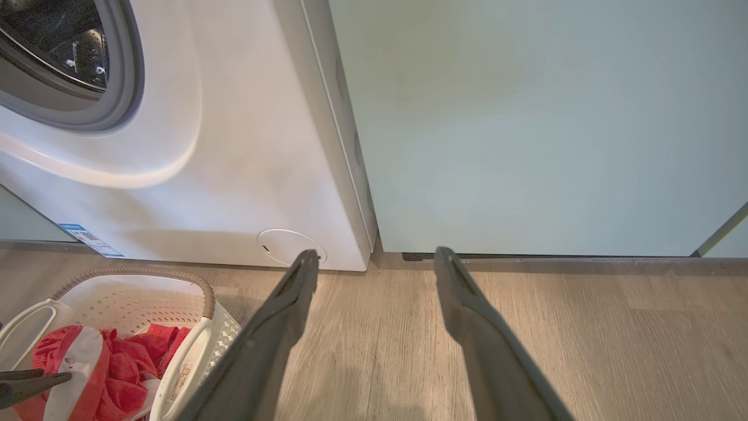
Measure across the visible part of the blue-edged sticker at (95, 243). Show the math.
Real span ≈ 10.8 cm
Endpoints: (67, 224), (115, 257)
Span in pixels = √((115 − 67)² + (257 − 224)²) = 58 px
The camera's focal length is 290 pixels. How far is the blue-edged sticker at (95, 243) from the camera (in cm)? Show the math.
Depth = focal length × real span ÷ span in pixels = 290 × 10.8 ÷ 58 = 54.0 cm
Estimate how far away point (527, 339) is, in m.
0.39
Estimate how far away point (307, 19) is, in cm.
20.5
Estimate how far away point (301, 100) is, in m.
0.24
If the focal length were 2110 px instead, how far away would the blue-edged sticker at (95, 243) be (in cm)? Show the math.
Depth = focal length × real span ÷ span in pixels = 2110 × 10.8 ÷ 58 = 392.9 cm
